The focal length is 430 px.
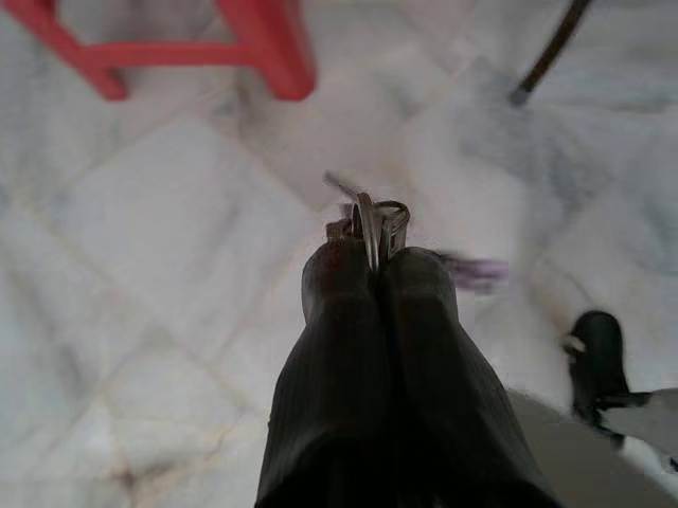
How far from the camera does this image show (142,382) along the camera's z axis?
27.21 inches

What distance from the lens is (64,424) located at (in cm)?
70.3

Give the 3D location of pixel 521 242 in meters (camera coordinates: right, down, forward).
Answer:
(0.270, -0.019, 0.649)

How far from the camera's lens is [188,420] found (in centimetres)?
68.6

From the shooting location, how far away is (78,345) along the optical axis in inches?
27.57

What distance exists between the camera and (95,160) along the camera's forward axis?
71.1 centimetres

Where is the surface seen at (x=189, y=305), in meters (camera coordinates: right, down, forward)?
(-0.246, 0.080, 0.685)

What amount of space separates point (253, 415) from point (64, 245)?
0.42 m

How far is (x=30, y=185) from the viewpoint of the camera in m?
0.72

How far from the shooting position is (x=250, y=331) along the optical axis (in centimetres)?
67.8

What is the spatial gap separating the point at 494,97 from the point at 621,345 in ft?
1.34

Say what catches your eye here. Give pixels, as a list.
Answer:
- blurred purple tag (474, 271)

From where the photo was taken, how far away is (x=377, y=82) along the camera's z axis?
26.13 inches

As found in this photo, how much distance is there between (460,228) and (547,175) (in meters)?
0.15

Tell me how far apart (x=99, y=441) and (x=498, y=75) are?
86.3 centimetres
